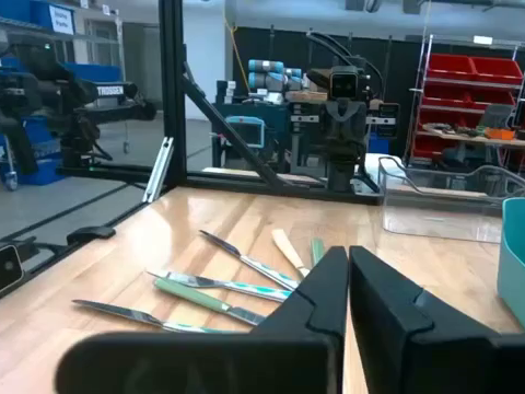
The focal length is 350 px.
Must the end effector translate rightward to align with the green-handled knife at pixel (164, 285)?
no
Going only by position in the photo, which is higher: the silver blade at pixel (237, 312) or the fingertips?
the fingertips
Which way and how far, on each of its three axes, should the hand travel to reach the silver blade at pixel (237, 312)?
left 87mm; down 183mm; forward 205mm
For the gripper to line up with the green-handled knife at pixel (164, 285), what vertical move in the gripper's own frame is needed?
down 175mm
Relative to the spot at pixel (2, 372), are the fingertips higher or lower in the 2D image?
higher
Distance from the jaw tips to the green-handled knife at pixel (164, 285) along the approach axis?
241mm
